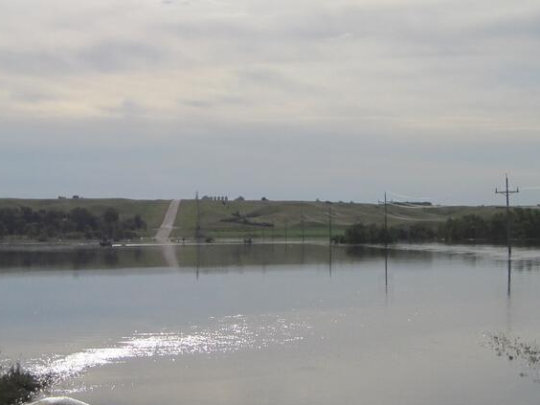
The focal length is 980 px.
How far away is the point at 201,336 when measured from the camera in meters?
26.7

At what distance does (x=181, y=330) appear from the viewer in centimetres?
2801

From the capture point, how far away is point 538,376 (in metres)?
20.1

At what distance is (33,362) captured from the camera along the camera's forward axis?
21093 millimetres

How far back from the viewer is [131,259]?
77.5 meters

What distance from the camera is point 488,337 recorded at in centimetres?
2703

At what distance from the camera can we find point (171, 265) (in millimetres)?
67584

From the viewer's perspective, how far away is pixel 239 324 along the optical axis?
30100mm

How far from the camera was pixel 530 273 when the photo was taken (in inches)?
2258

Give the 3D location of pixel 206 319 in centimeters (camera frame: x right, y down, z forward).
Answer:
(-206, 375, 3161)
